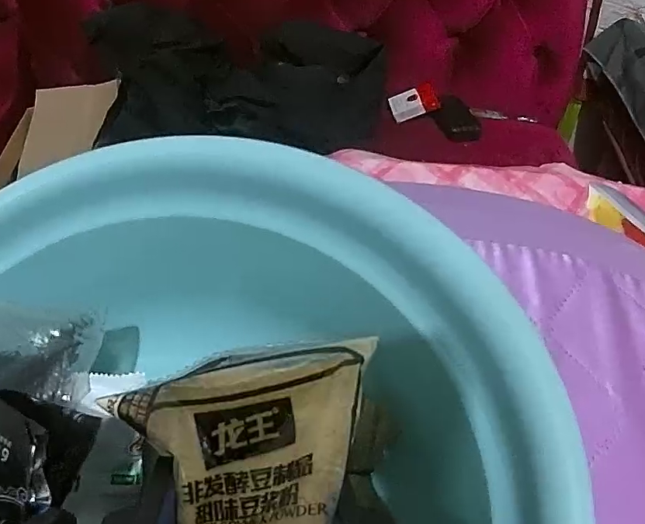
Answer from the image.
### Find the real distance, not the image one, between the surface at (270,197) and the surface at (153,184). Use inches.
1.8 inches

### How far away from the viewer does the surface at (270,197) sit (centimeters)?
16.7 centimeters

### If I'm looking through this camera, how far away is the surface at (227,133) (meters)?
0.692 meters

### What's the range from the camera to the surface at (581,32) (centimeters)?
77.8 centimeters

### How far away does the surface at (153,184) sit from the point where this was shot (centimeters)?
17.3 centimeters

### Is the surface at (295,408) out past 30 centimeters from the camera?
no

